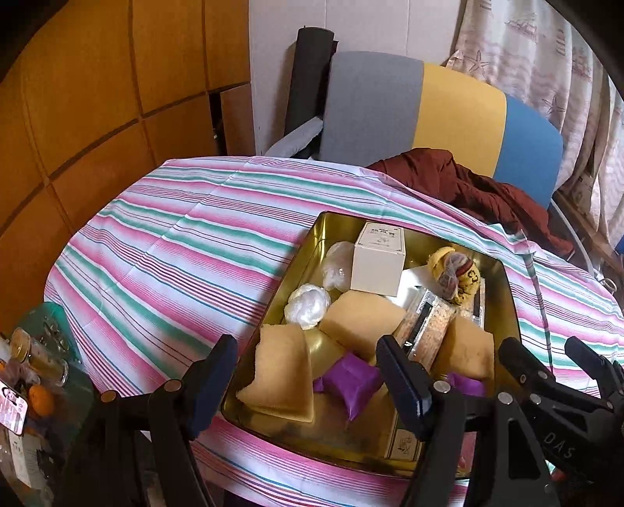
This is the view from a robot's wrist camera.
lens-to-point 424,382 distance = 7.5 centimetres
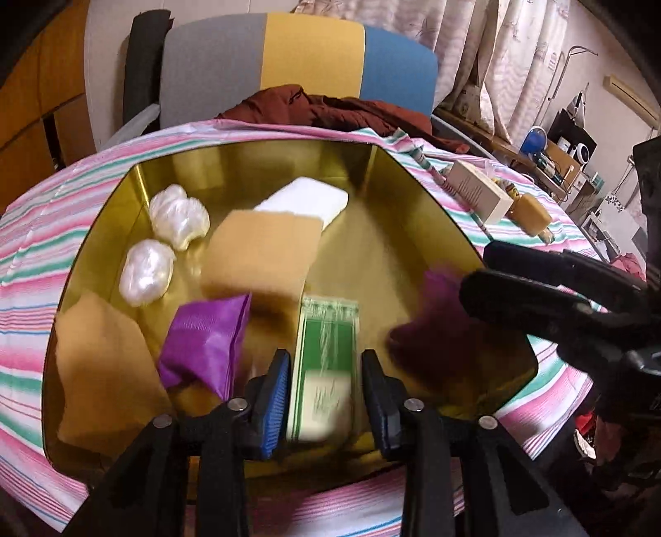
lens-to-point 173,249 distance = 18.5 centimetres
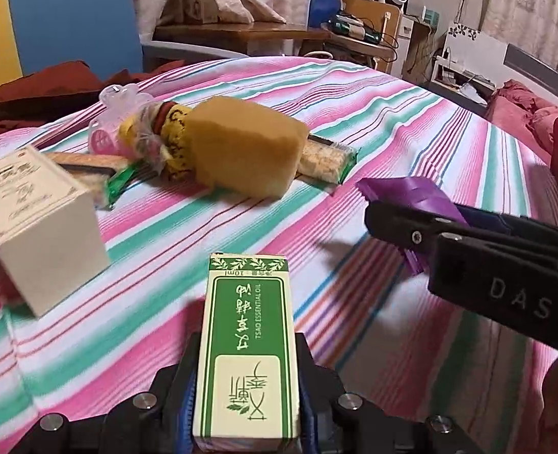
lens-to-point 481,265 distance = 7.6 centimetres
